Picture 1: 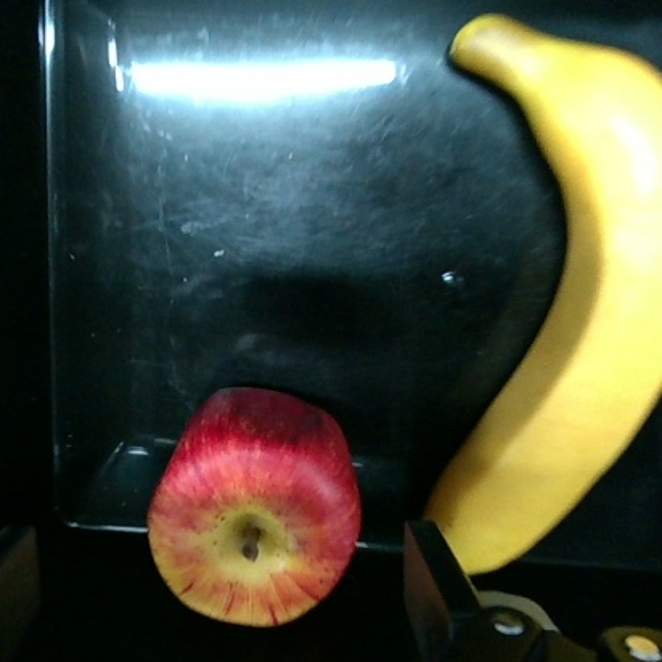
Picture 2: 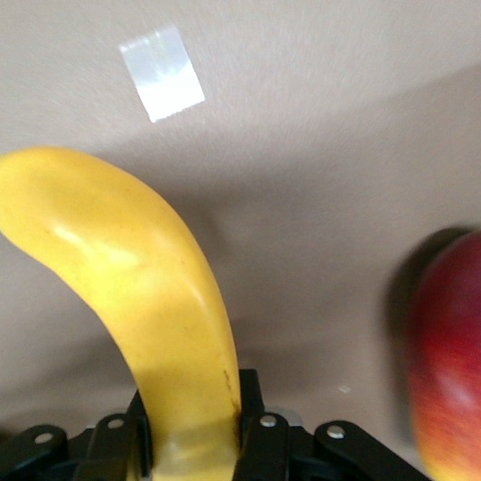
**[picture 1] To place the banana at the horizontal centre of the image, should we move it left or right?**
left

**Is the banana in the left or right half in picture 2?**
left

